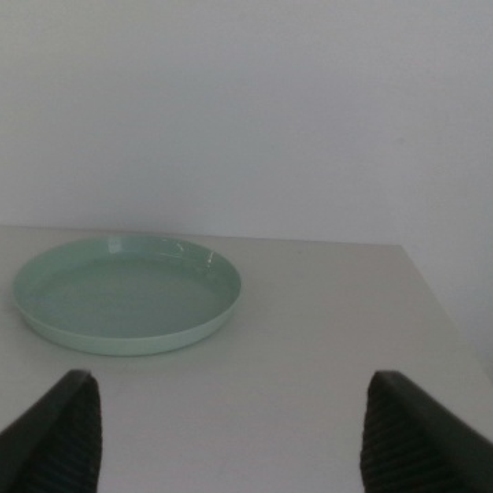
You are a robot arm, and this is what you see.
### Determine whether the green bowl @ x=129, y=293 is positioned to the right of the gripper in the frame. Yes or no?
No

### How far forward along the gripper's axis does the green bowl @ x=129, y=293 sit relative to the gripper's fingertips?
Around 38.5 cm

